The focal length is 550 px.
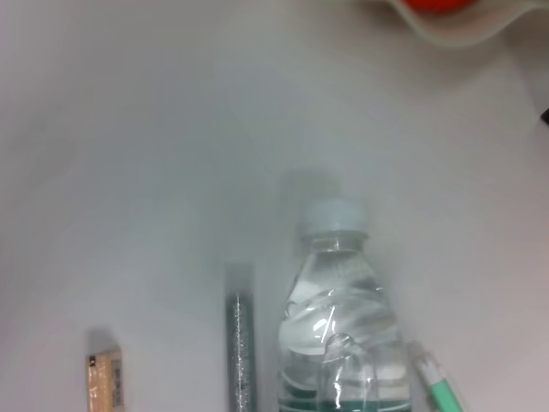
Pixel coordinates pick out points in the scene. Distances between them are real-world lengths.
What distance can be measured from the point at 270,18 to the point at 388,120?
0.305ft

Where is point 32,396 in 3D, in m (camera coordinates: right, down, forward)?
(-0.126, 0.099, 0.290)

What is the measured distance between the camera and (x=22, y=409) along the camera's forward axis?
0.949 ft

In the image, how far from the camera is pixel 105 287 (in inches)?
11.81

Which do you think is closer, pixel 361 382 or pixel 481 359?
pixel 361 382

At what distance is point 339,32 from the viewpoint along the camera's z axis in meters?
0.324

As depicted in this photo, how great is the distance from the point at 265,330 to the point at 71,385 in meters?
0.105

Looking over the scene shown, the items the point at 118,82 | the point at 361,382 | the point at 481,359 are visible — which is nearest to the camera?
the point at 361,382

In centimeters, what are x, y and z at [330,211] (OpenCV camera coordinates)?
(2.8, 0.3, 27.1)

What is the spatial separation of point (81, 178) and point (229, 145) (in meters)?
0.085

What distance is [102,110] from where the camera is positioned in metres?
0.323

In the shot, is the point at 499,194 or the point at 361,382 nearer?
the point at 361,382

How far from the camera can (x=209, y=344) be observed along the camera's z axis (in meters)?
0.290

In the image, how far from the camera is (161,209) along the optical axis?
0.308 metres

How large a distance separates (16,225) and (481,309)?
10.02 inches

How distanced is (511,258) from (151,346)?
0.194 meters

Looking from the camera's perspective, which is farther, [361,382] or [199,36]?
[199,36]

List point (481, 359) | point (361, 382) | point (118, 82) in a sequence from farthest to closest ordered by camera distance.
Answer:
point (118, 82) → point (481, 359) → point (361, 382)

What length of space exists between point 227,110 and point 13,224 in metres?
0.135

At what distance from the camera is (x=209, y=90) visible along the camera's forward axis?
1.056 ft

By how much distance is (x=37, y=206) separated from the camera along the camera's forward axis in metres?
0.313

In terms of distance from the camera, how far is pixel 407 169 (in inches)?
11.96

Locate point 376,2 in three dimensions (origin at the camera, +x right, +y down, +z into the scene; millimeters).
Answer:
(60, -119, 326)
